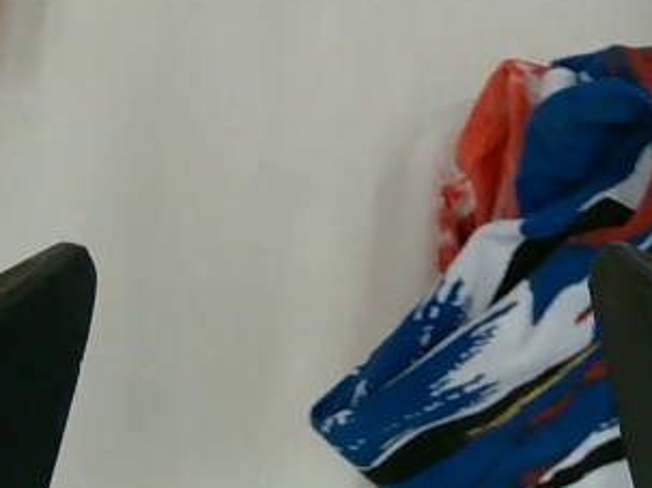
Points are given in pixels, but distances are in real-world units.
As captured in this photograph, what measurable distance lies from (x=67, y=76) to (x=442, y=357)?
0.362 metres

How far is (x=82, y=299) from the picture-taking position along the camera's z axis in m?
0.148

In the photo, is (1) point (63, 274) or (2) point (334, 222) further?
(2) point (334, 222)

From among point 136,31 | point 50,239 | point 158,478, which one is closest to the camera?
point 158,478

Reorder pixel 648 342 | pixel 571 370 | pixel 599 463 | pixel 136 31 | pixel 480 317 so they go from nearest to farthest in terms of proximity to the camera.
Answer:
1. pixel 648 342
2. pixel 480 317
3. pixel 571 370
4. pixel 599 463
5. pixel 136 31

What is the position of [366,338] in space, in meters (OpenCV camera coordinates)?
(0.023, 0.052, 0.483)

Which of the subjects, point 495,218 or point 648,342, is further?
point 495,218

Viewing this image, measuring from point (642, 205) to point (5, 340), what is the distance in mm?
198

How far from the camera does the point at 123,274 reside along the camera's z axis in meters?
0.507

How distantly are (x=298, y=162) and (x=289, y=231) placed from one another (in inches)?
1.73

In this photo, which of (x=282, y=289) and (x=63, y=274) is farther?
(x=282, y=289)

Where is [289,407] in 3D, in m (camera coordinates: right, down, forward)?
(-0.020, 0.088, 0.477)

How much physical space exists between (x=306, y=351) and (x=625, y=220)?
0.256 m

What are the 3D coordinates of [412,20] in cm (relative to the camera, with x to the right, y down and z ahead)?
(5.6, -14.6, 53.7)

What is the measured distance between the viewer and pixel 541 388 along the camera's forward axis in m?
0.312

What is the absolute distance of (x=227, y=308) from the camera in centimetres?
49.6

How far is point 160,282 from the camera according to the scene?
1.654ft

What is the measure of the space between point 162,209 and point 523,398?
277 mm

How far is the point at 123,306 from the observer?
0.502 metres

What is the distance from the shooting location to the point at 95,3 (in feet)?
1.847

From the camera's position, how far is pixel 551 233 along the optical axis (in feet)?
0.906

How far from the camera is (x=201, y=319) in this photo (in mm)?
496
